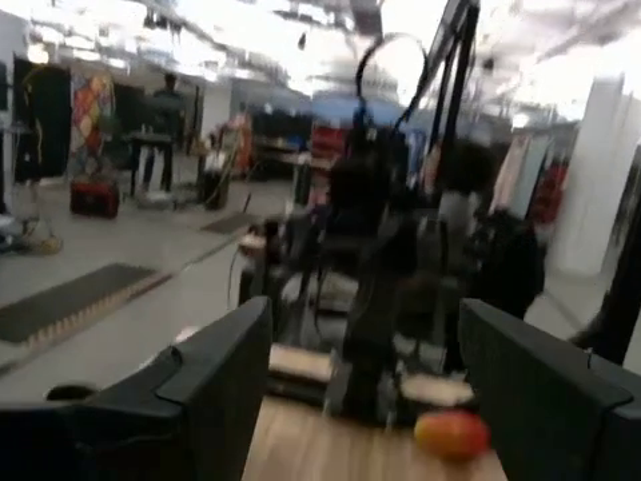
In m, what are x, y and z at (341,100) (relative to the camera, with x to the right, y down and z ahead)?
(0.264, -1.753, 5.439)

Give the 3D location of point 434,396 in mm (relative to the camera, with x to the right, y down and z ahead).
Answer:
(212, 288, 789)

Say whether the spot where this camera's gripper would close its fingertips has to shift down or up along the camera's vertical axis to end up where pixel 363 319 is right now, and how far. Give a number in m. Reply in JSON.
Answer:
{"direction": "down", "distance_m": 0.112}

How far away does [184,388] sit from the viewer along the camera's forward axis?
62 mm

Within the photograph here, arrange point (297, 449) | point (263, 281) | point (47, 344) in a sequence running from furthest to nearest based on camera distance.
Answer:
1. point (47, 344)
2. point (263, 281)
3. point (297, 449)

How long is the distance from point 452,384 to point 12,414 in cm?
89.0

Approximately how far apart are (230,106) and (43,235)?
2.653m

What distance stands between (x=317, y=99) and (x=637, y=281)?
519.9 centimetres

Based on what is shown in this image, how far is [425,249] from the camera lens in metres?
0.441

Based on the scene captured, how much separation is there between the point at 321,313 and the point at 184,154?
377.7cm

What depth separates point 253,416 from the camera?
0.293 feet

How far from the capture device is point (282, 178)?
5768 millimetres

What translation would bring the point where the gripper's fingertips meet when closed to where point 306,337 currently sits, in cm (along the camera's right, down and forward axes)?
(-9.7, 57.1, 253.3)

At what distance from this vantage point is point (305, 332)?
270.6 centimetres

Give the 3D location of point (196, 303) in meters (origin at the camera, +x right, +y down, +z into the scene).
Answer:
(-0.947, 0.488, 3.348)

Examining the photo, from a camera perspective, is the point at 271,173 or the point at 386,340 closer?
the point at 386,340

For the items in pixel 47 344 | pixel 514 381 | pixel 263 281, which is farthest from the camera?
pixel 47 344

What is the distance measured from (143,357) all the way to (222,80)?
159.49 inches

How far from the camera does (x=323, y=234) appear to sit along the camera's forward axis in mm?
463

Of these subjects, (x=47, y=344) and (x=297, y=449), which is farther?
(x=47, y=344)

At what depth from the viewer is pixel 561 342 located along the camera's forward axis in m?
0.076

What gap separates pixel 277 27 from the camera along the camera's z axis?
208.25 inches

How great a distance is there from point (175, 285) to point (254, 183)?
246.4cm

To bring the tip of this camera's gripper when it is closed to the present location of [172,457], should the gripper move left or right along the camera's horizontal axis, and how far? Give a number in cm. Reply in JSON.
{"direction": "left", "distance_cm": 3.2}

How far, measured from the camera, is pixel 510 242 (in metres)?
1.577

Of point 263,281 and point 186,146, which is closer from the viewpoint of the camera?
point 263,281

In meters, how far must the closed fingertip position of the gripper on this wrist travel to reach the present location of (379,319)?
0.612
